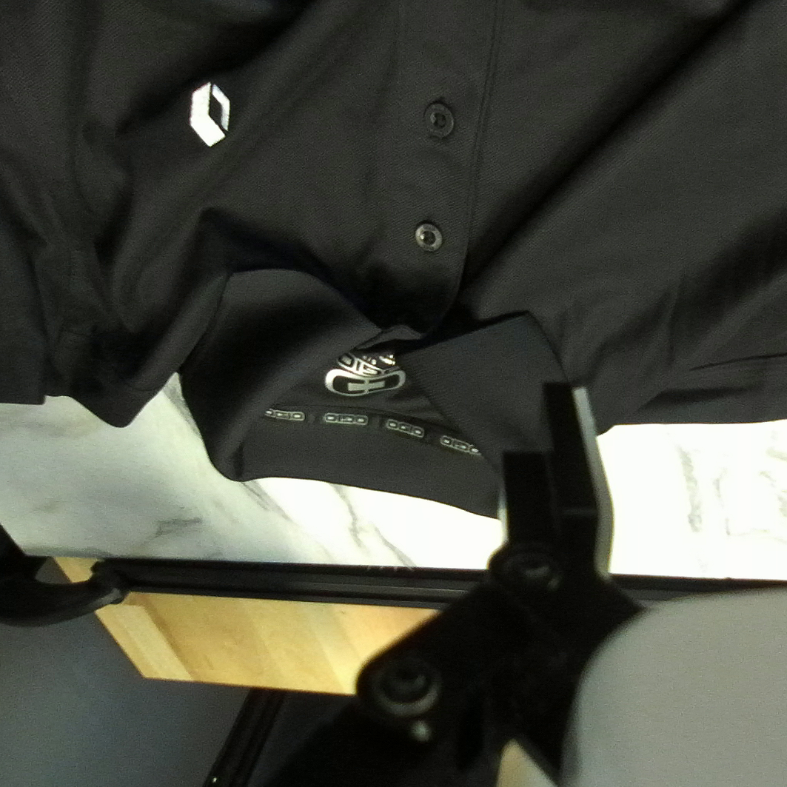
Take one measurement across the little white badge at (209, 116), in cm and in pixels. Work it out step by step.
True size ≈ 2.2 cm
Edge pixels: (208, 145), (212, 82)
Size in the image = √((212 - 208)² + (145 - 82)²) = 63 px
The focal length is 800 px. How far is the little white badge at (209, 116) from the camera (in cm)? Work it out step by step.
Depth = focal length · true size / size in the image = 800 · 2.2 / 63 = 27.9 cm
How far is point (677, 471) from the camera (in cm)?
38.6
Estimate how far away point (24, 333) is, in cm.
34.6
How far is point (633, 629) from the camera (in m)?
0.08
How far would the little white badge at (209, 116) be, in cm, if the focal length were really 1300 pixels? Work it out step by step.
Depth = focal length · true size / size in the image = 1300 · 2.2 / 63 = 45.4 cm
